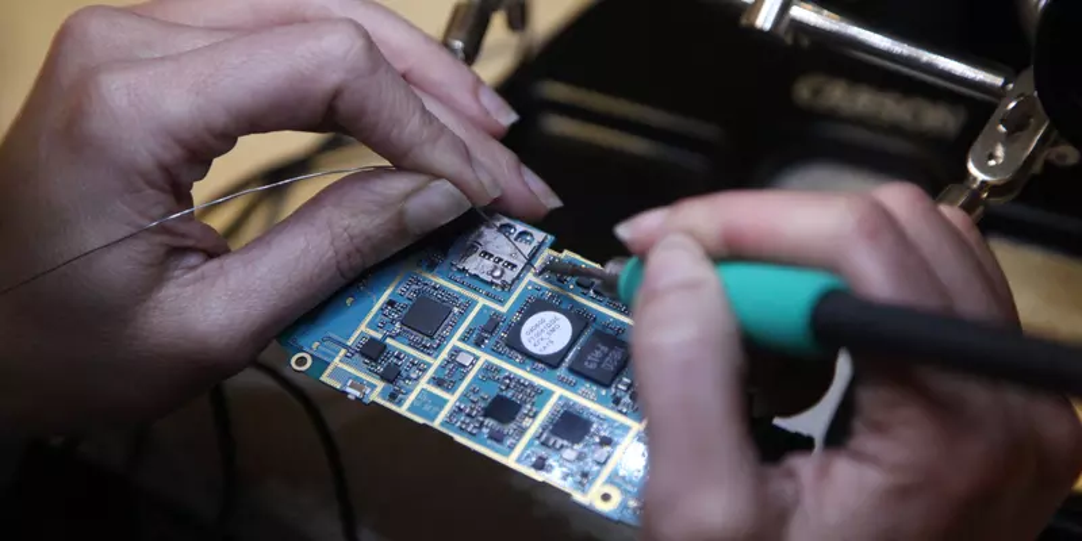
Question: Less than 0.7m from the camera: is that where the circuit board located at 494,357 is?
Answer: yes

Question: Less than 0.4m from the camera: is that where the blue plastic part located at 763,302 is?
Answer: yes

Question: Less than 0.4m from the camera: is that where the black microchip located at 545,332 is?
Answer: yes

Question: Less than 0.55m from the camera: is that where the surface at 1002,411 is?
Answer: yes

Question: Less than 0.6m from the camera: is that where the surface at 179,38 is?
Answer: yes

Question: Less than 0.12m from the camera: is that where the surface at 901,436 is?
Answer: no

